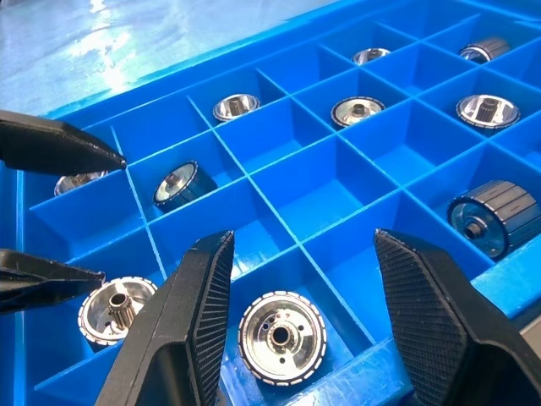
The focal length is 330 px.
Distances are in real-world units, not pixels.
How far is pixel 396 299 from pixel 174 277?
57 mm

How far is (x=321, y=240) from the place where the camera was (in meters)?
0.154

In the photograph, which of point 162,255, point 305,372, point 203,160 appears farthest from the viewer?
point 203,160

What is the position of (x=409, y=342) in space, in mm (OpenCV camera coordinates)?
(35, 34, 81)

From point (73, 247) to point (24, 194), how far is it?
41 millimetres

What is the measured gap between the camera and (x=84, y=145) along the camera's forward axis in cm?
15.3

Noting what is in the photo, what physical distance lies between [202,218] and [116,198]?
0.060 meters

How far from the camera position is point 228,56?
0.758ft

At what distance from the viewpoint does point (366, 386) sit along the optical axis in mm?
87

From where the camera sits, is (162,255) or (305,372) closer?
(305,372)

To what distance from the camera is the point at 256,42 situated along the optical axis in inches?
9.25

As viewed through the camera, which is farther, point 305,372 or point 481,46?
point 481,46

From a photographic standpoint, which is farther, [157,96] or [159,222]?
[157,96]

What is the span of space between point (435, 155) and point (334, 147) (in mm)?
65

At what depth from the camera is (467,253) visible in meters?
0.133

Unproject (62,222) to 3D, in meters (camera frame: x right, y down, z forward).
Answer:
(-0.117, 0.012, 0.191)

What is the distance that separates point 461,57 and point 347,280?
163 mm

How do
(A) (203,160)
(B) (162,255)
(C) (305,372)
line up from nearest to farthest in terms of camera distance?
(C) (305,372) < (B) (162,255) < (A) (203,160)

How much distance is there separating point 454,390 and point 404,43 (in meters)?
0.249

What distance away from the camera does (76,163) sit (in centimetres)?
15.6

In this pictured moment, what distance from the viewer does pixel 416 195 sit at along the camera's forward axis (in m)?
0.167

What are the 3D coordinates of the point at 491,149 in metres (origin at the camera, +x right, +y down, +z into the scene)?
(0.115, -0.027, 0.169)

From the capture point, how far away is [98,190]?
0.627 ft
